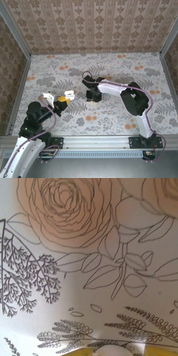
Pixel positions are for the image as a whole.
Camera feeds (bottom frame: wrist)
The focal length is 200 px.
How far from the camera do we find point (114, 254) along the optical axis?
7.7 cm

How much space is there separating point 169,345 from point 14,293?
0.08 meters

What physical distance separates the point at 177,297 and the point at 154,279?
0.01 meters

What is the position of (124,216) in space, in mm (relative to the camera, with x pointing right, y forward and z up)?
(13, 71, 18)

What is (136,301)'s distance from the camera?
0.264 feet

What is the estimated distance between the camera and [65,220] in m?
0.08

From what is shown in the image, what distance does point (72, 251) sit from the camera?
82 millimetres

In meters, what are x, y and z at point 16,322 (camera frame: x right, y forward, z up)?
(-0.037, 0.106, -0.028)

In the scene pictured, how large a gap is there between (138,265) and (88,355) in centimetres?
4.2

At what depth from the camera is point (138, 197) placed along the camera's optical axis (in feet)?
0.22

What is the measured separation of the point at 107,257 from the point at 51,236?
0.078ft

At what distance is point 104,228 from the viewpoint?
75 millimetres

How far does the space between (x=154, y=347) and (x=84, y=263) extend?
4.7 centimetres

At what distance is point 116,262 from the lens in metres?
0.08

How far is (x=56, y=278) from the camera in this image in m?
0.09

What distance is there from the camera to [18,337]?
11.0cm

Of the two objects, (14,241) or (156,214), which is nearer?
(156,214)

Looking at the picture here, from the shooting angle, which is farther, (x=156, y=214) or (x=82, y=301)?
(x=82, y=301)

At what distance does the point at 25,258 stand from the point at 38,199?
1.00 inches

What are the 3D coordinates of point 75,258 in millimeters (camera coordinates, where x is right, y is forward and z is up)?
(-5, 83, 4)

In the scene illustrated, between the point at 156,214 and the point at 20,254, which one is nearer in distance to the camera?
the point at 156,214
